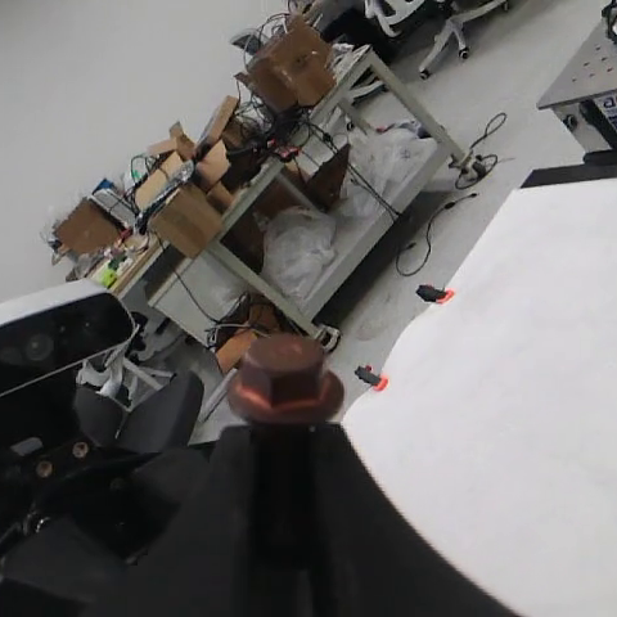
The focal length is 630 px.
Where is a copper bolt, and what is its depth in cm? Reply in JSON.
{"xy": [284, 384], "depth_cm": 10.5}
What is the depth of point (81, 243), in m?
3.868
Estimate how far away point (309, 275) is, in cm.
268.3
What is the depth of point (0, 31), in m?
4.086
